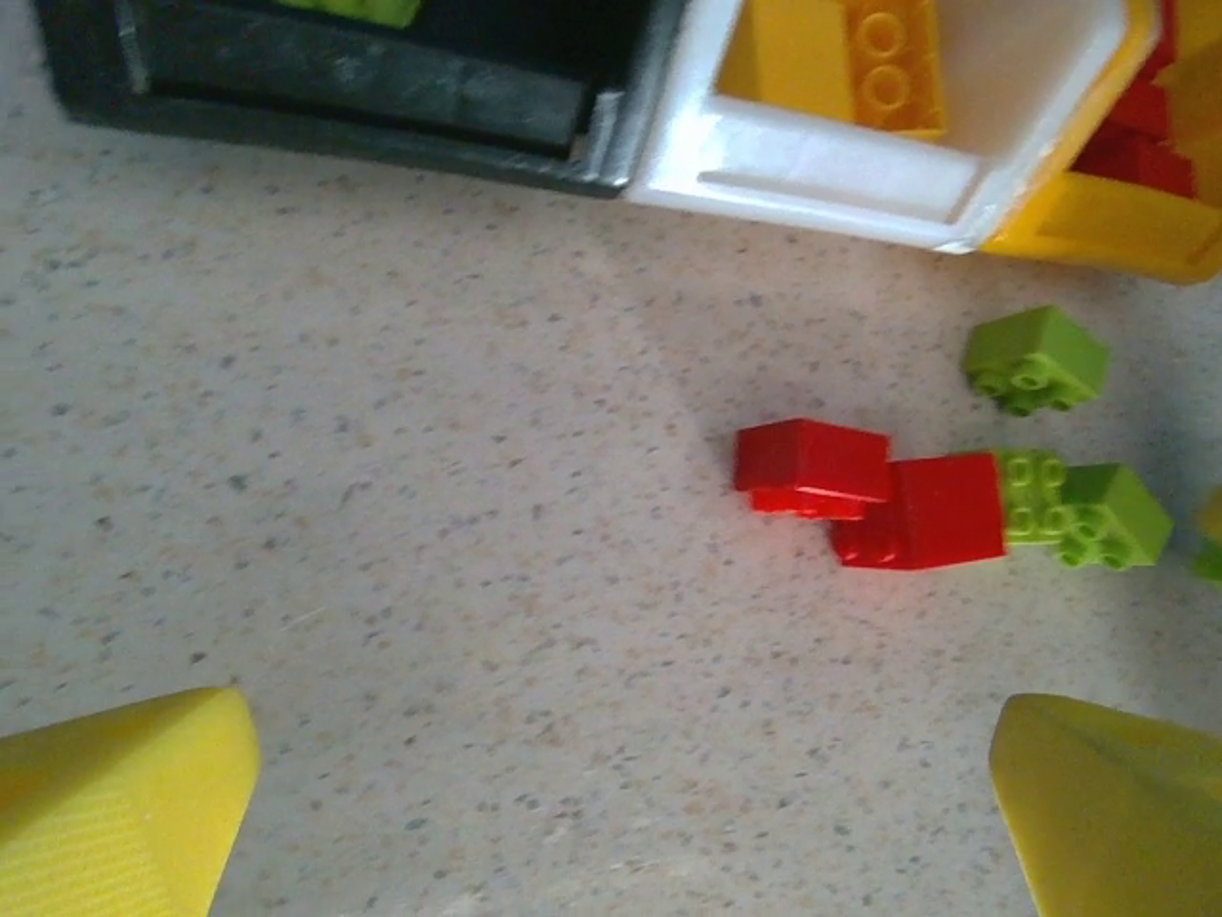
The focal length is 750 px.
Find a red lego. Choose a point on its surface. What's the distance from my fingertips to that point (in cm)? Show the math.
Where the fingertips would meet: pixel (621, 730), depth ≈ 9.3 cm
Red lego: pixel (940, 520), depth ≈ 21.4 cm
Ahead = object depth − fingertip depth = 21.4 − 9.3 = 12.1 cm
Right of the fingertips ≈ 9.4 cm
Down from the fingertips ≈ -1.6 cm
Distance = √(ahead² + right² + down²) = √(12.1² + 9.4² + (-1.6)²) = 15.4 cm
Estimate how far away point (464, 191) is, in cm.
20.0
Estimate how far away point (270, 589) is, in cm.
17.3
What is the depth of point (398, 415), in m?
0.188
